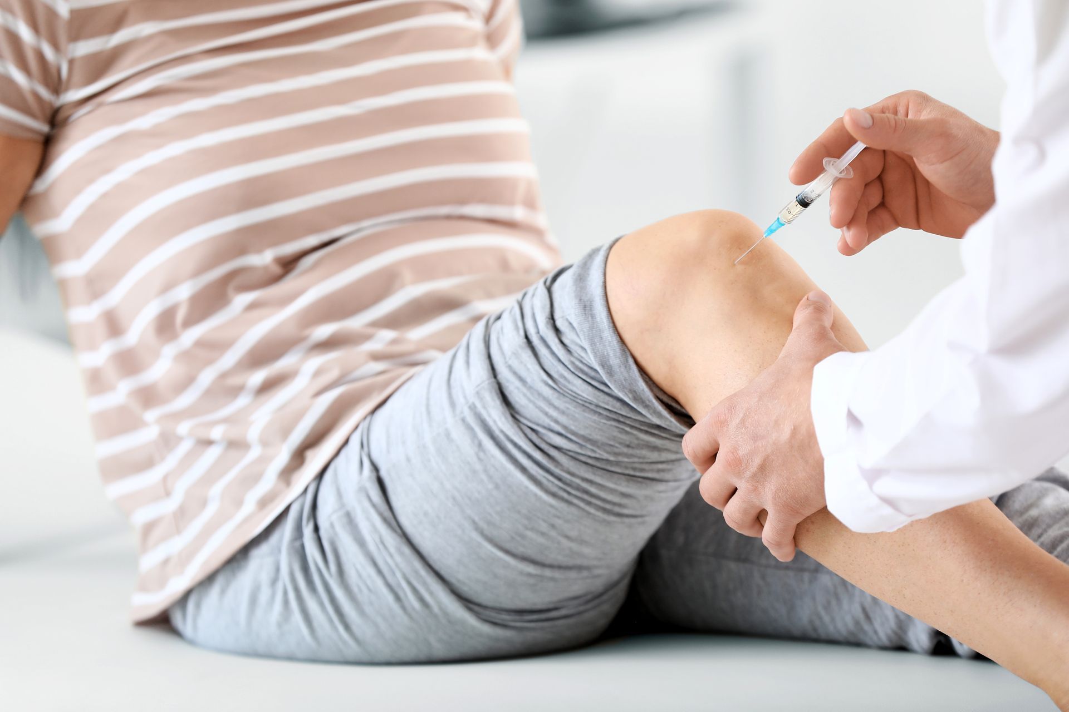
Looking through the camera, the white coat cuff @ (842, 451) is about 0.810 m away.
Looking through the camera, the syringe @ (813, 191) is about 1.017 m away.
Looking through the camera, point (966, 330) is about 0.739 m away.
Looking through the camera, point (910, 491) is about 0.785 m away.
